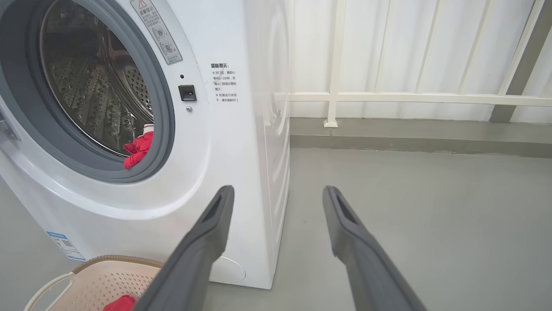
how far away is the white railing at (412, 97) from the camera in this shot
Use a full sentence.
The camera sees the white railing at (412, 97) at a depth of 99.6 centimetres.

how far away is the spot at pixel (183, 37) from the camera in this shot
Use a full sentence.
The camera sees the spot at pixel (183, 37) at a depth of 25.6 centimetres.

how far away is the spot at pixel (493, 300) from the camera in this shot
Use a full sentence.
The camera sees the spot at pixel (493, 300) at a depth of 44.9 centimetres.

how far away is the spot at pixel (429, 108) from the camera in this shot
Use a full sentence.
The camera sees the spot at pixel (429, 108) at a depth of 112.1 centimetres.

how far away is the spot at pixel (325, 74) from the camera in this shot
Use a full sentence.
The camera sees the spot at pixel (325, 74) at a depth of 103.9 centimetres.

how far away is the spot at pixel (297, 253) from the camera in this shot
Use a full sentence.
The camera sees the spot at pixel (297, 253) at a depth of 58.2 centimetres.

